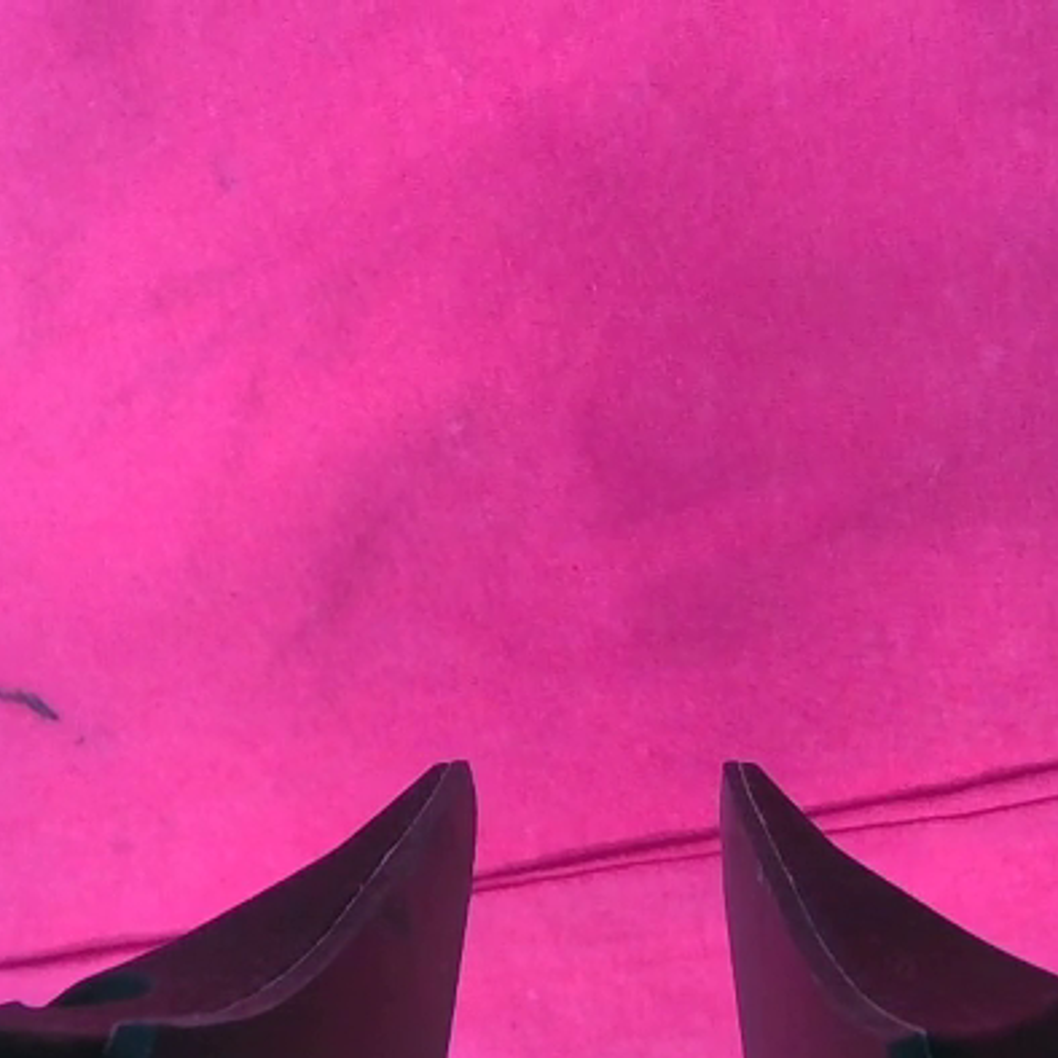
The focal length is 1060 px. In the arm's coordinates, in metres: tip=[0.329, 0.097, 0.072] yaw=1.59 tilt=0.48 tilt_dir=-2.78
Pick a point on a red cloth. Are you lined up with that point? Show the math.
Red cloth: pixel (594, 401)
Where the gripper would land: (654, 633)
Gap right in the image ~ -0.010 m
Gap up in the image ~ 0.044 m
Image right, in the arm's axes = (cos(yaw), sin(yaw)) = (cos(1.59), sin(1.59)) = (-0.019, 1.000)
Image up, in the arm's axes = (-sin(yaw), cos(yaw)) = (-1.000, -0.019)
Move = gap right * image right + gap up * image up = -0.010 * (-0.019, 1.000) + 0.044 * (-1.000, -0.019) = (-0.044, -0.011) m
Target = tip + move = (0.329, 0.097) + (-0.044, -0.011) = (0.285, 0.086) m
Length of the move = sqrt((-0.044)**2 + (-0.011)**2) = 0.045 m
Lined up (within 0.02 m)? 0.045 >= 0.02, so no
